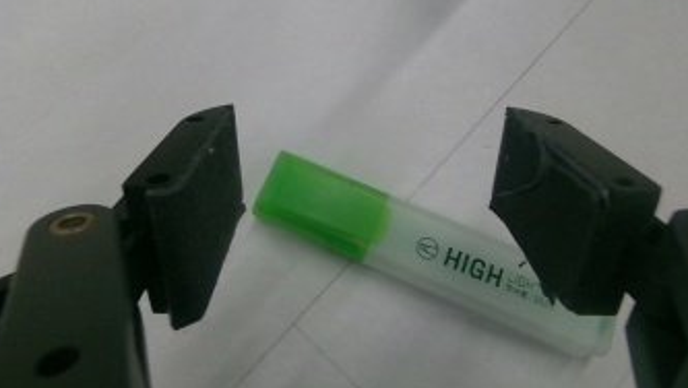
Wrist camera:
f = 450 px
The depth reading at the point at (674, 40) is 7.4 inches.
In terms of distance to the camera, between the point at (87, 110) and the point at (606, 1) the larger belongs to the point at (606, 1).
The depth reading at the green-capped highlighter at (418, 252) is 5.6 inches.
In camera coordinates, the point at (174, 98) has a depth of 6.4 inches.
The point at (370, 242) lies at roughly 5.6 inches from the camera.
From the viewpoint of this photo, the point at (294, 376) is 5.6 inches away.
